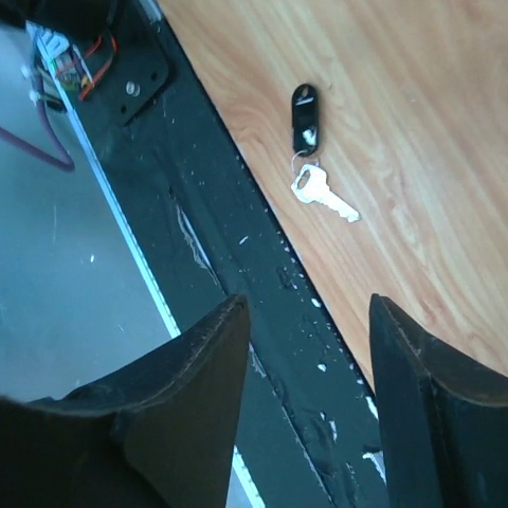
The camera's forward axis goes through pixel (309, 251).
[request] Identify the black tag and give its position relative to the camera as x, y, z in m, using the axes x right, y down, z forward.
[reply] -0.002, -0.083, 0.302
[request] Output the position of the small silver key minus the position of the fingertips, along camera axes x right, y down, z forward, in m.
[reply] 0.010, -0.057, 0.157
